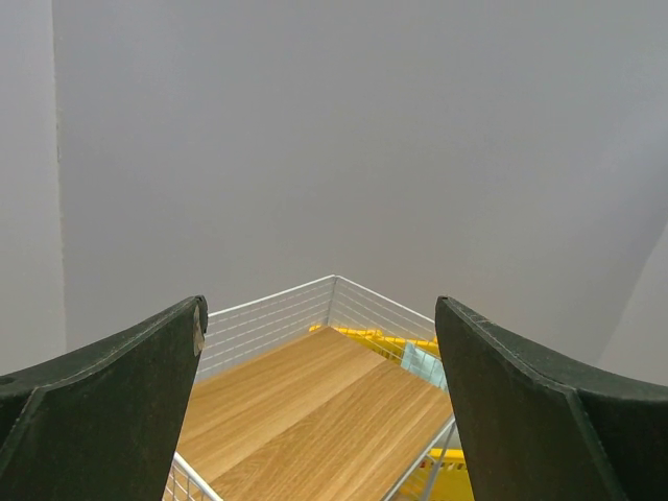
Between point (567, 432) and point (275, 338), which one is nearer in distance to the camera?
point (567, 432)

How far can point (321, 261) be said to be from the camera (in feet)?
2.627

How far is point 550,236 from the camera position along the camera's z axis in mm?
867

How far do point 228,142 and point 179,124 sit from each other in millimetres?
81

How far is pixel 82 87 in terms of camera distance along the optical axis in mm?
615

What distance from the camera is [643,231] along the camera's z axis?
2.953 ft

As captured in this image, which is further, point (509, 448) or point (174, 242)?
point (174, 242)

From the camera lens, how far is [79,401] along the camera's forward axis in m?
0.078

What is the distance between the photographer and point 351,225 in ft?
2.571

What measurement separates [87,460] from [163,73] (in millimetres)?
673

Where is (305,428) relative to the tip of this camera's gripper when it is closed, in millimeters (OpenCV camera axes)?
(-21, 131, 204)

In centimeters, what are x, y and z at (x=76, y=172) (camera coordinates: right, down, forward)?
(-42.4, -13.5, 66.0)

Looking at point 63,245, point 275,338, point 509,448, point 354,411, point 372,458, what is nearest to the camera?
point 509,448

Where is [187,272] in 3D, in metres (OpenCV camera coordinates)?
(-0.279, 0.033, 0.762)

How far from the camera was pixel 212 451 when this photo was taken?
31.1cm

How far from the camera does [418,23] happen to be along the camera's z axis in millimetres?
671

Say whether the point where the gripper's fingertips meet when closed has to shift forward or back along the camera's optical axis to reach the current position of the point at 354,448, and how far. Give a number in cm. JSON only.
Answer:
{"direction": "forward", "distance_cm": 19.4}

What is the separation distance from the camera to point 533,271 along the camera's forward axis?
2.931ft

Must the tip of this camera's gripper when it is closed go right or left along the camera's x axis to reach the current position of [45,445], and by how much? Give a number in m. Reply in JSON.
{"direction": "left", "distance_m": 0.043}

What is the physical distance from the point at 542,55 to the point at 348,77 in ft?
1.168

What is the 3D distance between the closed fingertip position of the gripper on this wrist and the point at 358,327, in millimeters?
752

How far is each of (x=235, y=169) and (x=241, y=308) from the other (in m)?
0.379

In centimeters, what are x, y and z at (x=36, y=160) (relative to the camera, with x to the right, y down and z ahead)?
(-43.4, -13.8, 58.3)

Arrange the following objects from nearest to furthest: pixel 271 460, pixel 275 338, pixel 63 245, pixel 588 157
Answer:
pixel 271 460
pixel 275 338
pixel 63 245
pixel 588 157

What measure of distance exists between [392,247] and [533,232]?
1.008 ft

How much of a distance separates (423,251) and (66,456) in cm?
79.1

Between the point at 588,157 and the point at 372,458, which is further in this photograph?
the point at 588,157
